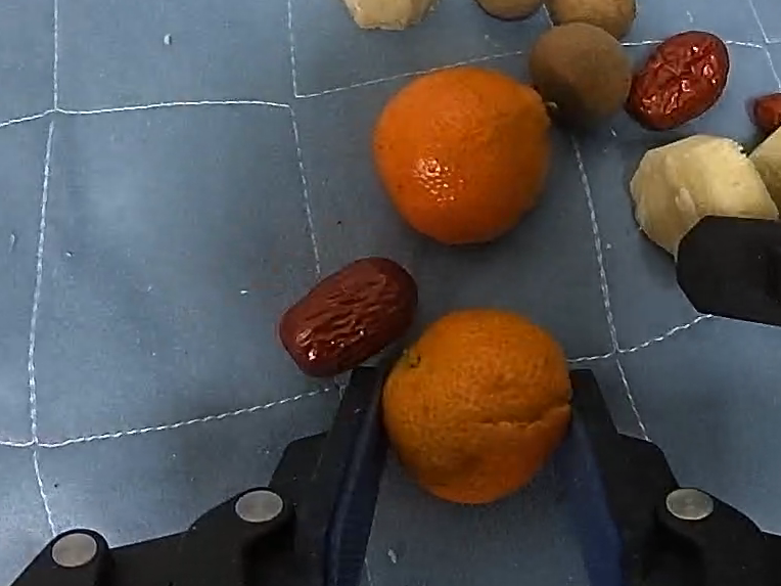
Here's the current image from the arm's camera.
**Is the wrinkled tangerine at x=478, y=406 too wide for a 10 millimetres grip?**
yes

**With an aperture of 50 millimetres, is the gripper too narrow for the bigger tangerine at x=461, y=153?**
no

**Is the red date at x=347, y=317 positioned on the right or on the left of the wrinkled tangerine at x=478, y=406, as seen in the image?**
left

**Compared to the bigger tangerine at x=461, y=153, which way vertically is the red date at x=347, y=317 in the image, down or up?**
down

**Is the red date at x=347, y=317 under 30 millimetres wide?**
yes

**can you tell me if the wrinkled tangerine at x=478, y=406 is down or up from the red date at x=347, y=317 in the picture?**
down

